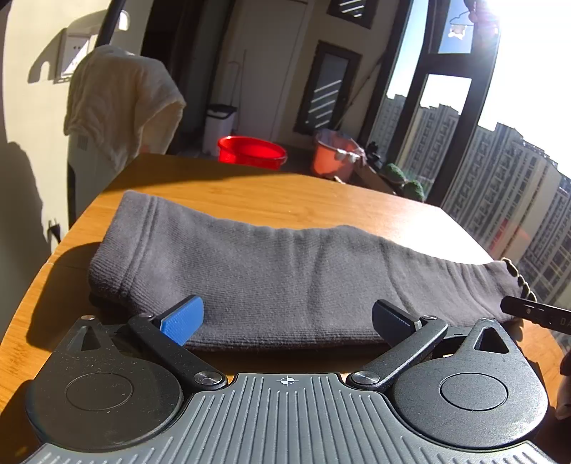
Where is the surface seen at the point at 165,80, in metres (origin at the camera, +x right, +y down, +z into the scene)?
(-0.184, -0.237, 0.325)

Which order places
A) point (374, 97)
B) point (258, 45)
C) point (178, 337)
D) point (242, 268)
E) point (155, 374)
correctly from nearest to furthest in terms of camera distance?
1. point (155, 374)
2. point (178, 337)
3. point (242, 268)
4. point (258, 45)
5. point (374, 97)

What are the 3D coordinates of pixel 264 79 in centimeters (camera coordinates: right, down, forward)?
(-19.2, -140.0, 209.6)

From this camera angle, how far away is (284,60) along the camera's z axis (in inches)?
79.63

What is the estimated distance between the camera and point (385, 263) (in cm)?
24.1

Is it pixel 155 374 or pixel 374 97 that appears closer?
pixel 155 374

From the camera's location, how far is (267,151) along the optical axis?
1.330 meters

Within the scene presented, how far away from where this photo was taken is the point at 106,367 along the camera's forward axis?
56 mm

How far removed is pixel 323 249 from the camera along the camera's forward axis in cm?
23.3

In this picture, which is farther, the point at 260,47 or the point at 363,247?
the point at 260,47

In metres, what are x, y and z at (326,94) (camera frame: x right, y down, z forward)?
(0.378, -1.335, 2.253)

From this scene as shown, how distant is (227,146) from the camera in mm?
1251

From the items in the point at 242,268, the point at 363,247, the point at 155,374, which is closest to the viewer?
the point at 155,374

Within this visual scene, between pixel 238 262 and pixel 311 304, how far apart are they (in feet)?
0.197

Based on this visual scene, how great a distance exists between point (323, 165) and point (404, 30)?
164.6 centimetres

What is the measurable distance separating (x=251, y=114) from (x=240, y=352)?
7.955 feet

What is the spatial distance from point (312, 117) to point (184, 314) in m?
2.558

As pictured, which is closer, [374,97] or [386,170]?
[386,170]

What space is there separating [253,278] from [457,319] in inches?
6.67

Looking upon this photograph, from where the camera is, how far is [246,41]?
188.8cm

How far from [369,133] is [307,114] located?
2.039 feet

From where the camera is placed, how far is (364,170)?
2088mm

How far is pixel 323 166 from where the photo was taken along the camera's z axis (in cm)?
201.0
